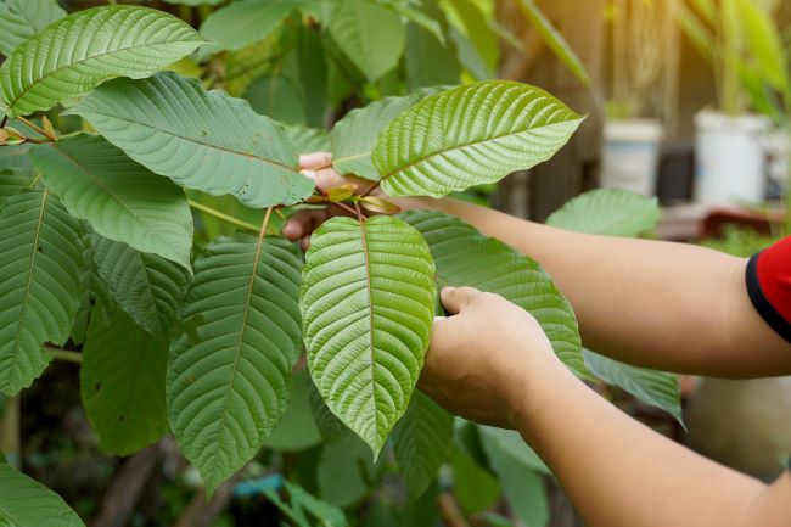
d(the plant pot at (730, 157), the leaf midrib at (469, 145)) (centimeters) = 281
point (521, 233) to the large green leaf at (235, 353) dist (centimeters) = 30
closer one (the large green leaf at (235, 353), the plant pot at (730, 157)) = large green leaf
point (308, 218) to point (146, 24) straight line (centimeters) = 23
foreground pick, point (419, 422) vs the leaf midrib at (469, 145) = leaf midrib at (469, 145)
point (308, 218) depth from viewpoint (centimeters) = 120
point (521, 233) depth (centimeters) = 125
